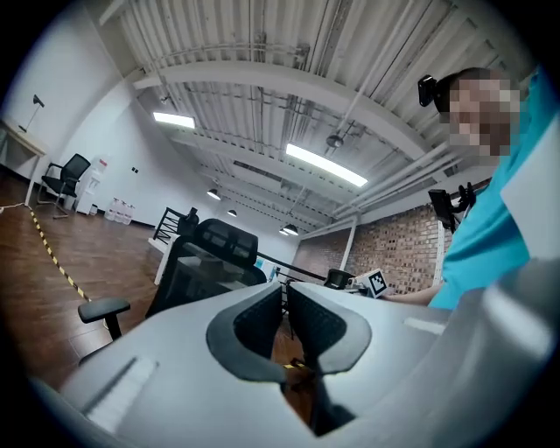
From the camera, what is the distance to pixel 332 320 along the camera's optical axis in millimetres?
59

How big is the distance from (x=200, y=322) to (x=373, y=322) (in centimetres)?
8.6

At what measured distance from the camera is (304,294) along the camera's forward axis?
8.4 cm

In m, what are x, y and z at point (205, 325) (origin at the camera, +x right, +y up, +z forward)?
(-0.038, -0.052, 0.048)

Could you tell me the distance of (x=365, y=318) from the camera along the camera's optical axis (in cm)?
5.2

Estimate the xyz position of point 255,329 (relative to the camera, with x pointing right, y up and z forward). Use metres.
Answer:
(-0.017, -0.070, 0.068)

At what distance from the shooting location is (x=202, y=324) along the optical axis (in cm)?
4.9

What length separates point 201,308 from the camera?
61mm

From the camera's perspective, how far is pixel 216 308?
0.063 metres

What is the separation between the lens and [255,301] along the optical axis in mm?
73

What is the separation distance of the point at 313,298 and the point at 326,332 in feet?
0.072

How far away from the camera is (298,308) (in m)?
0.088

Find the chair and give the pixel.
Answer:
(206,263)
